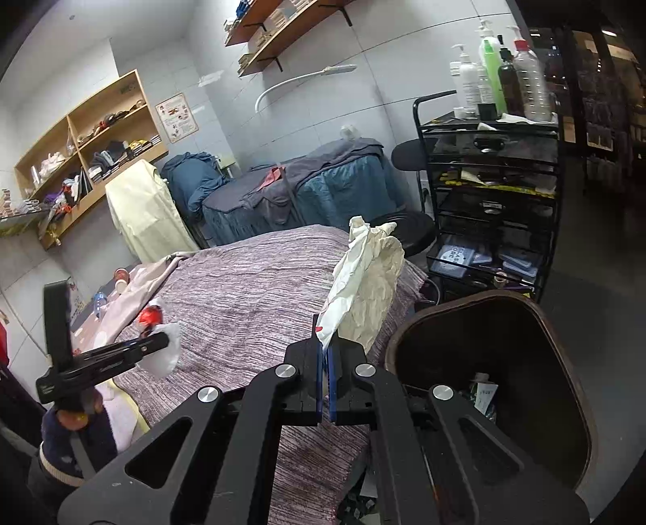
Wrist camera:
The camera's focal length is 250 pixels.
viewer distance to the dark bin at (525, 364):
0.237 metres.
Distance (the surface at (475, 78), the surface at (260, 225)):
0.941 metres.
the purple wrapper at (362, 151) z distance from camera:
No purple wrapper in view.
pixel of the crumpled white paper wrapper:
(365, 279)
